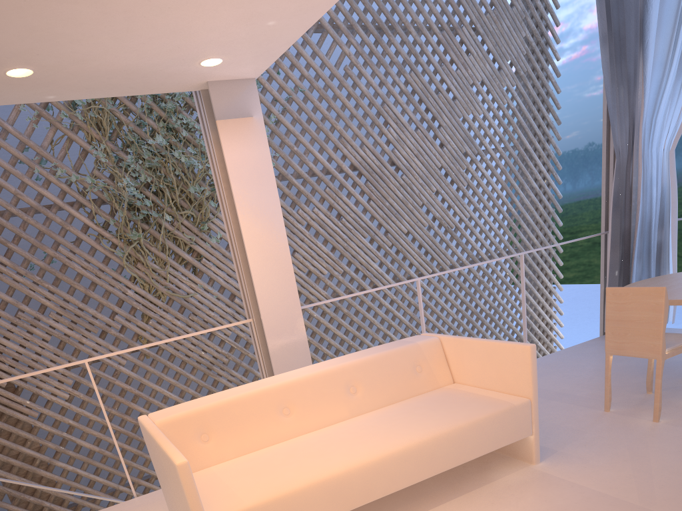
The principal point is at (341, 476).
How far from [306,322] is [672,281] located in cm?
227

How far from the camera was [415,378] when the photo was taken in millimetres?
1723

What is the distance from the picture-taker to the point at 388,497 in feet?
5.14

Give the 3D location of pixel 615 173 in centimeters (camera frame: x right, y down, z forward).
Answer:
(121, -133, 241)

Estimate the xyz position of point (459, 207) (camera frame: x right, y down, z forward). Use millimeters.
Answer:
(911, -2059, 4201)

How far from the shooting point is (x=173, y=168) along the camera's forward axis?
2968 mm

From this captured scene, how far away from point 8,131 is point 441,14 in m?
2.99

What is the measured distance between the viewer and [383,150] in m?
3.73

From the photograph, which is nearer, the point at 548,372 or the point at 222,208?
the point at 222,208

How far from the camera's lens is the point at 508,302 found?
4.84 m

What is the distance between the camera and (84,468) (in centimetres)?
318

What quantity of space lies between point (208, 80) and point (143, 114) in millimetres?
1638

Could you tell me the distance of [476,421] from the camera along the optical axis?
1439 millimetres

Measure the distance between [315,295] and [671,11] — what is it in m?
2.22

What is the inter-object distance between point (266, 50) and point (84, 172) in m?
3.23

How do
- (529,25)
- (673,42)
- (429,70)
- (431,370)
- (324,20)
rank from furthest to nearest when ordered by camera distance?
1. (529,25)
2. (429,70)
3. (324,20)
4. (673,42)
5. (431,370)

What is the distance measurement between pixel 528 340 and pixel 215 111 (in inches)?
162

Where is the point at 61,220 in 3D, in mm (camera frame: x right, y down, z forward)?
(-1416, -1294, 2777)

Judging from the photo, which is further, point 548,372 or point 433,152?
point 433,152

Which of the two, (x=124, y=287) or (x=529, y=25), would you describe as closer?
(x=124, y=287)

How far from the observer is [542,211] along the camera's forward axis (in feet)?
15.5

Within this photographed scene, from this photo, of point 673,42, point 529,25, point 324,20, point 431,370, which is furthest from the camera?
point 529,25

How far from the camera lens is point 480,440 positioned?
57.4 inches
